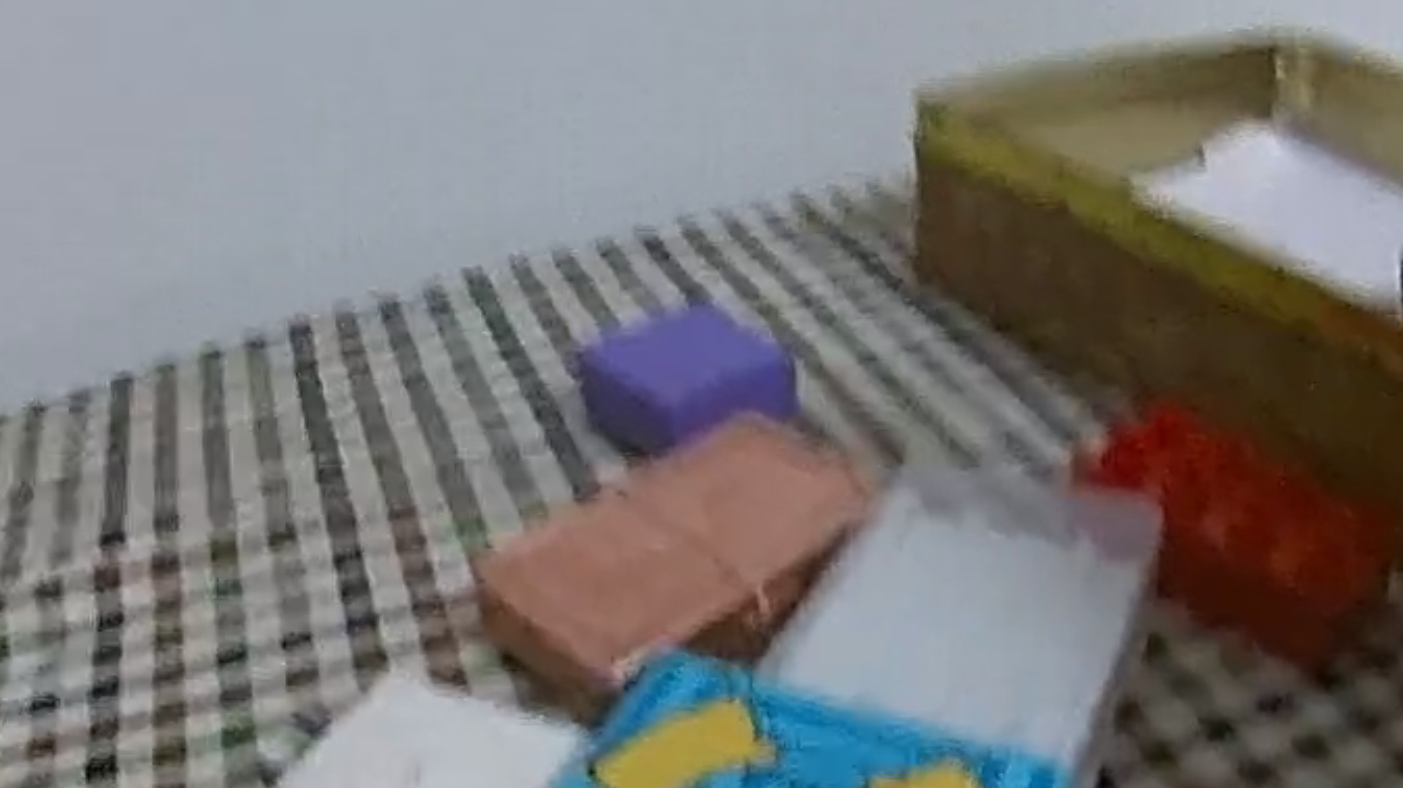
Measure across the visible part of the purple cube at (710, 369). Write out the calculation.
True size ≈ 4.7 cm
Edges: (586, 403), (783, 350)
Size in pixels = √((783 - 586)² + (403 - 350)²) = 204 px
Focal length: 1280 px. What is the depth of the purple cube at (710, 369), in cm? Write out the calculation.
Distance = focal length · true size / size in pixels = 1280 · 4.7 / 204 = 29.5 cm
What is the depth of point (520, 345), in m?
0.34
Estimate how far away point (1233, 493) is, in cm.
22.9
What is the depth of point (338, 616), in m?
0.25
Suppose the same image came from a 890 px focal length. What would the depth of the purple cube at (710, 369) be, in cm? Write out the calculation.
Distance = focal length · true size / size in pixels = 890 · 4.7 / 204 = 20.5 cm
